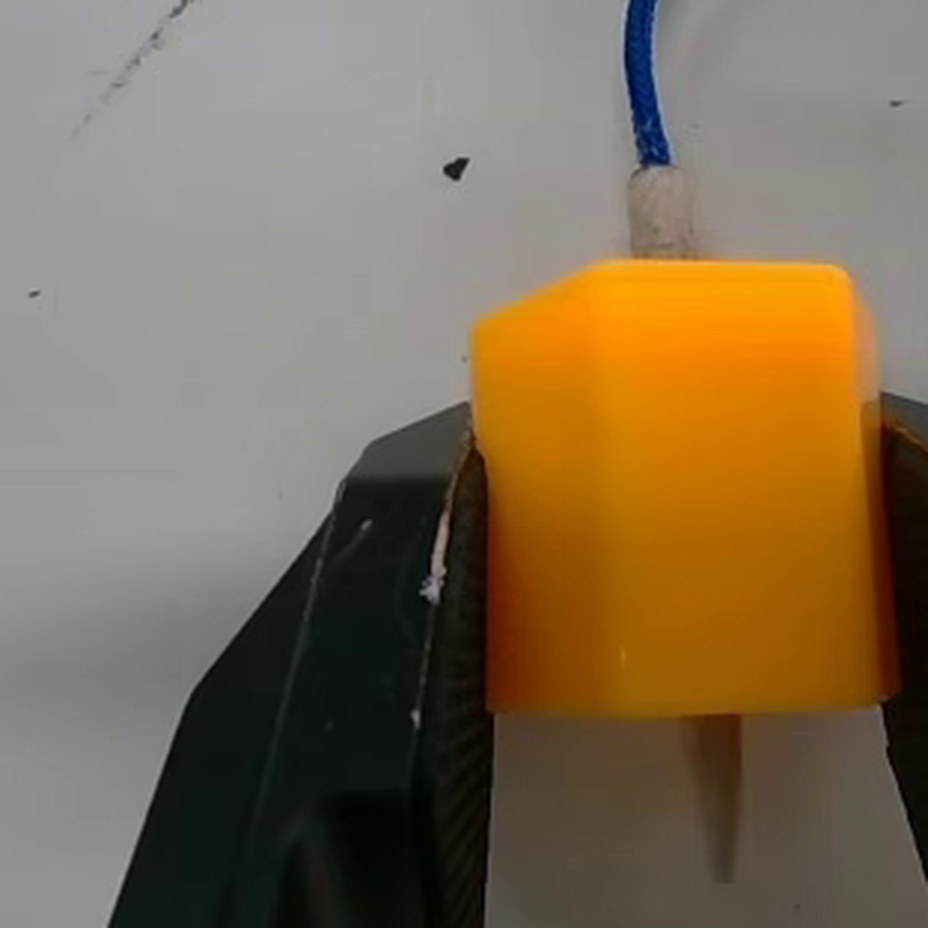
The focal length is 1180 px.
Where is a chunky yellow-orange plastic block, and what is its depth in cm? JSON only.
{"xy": [670, 406], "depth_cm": 7.7}
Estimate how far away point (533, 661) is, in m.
0.079
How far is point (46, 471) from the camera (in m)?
0.102
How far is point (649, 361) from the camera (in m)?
0.078
